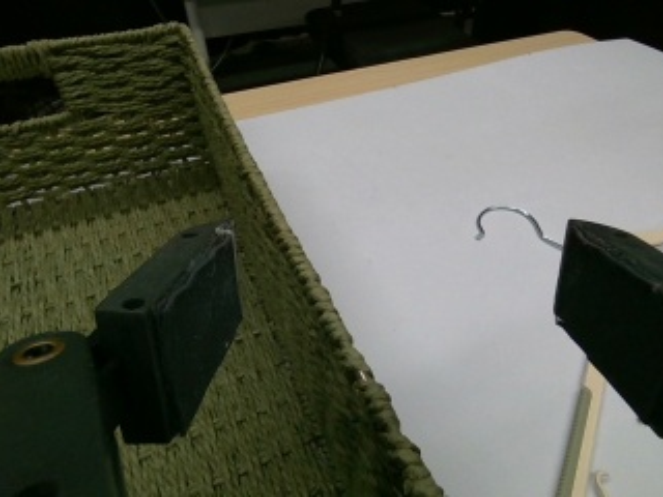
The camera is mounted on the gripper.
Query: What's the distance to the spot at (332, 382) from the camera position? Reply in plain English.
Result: Measured from the camera, the spot at (332, 382) is 15.3cm away.
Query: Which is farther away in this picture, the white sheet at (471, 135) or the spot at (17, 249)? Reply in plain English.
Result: Measured from the camera, the farther of the white sheet at (471, 135) and the spot at (17, 249) is the white sheet at (471, 135).
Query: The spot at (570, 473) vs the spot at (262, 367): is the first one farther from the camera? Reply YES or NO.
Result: NO
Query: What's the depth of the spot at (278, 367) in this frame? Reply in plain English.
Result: The depth of the spot at (278, 367) is 25.6cm.
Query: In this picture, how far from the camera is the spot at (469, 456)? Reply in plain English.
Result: The depth at the spot at (469, 456) is 22.1cm.
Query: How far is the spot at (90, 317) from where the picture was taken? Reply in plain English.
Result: The spot at (90, 317) has a depth from the camera of 28.6cm.
